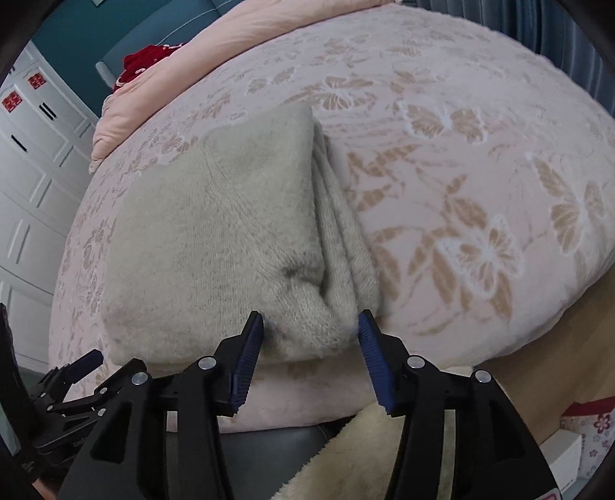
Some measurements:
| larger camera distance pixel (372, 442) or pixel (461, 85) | Pixel (461, 85) |
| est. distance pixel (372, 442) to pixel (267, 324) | 10.9 centimetres |
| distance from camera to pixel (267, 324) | 11.9 centimetres |
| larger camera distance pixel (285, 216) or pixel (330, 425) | Pixel (330, 425) |
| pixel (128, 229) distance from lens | 18.8 centimetres |
